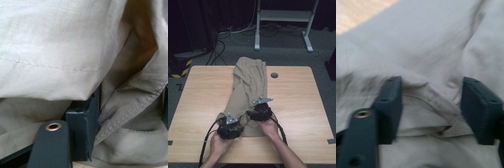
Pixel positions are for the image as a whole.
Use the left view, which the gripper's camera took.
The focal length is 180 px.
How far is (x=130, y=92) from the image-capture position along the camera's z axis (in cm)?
9.4

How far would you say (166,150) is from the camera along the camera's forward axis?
0.085m

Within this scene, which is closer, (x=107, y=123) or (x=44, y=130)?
(x=44, y=130)

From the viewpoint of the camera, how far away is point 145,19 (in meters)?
0.094

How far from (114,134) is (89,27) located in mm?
58

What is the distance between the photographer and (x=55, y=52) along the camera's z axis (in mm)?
90

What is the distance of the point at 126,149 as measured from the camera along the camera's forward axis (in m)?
0.086

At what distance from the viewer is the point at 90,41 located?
3.56 inches

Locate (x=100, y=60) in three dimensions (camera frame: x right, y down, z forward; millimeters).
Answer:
(8, -11, 86)

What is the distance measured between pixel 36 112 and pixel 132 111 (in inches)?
2.02

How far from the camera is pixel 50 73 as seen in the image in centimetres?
8.6

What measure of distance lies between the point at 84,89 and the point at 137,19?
5.2 centimetres

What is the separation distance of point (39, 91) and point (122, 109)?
0.139ft

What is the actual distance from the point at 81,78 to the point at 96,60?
12 millimetres

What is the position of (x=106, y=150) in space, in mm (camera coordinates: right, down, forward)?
(12, 35, 90)

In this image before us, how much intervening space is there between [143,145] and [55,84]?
5.5 centimetres

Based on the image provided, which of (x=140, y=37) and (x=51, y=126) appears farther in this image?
(x=140, y=37)

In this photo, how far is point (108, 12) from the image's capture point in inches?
3.56

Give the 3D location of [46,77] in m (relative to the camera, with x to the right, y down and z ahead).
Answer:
(-0.017, -0.003, 0.085)

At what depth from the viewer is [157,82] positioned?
0.085 m

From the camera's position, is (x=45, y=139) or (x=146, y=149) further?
(x=146, y=149)
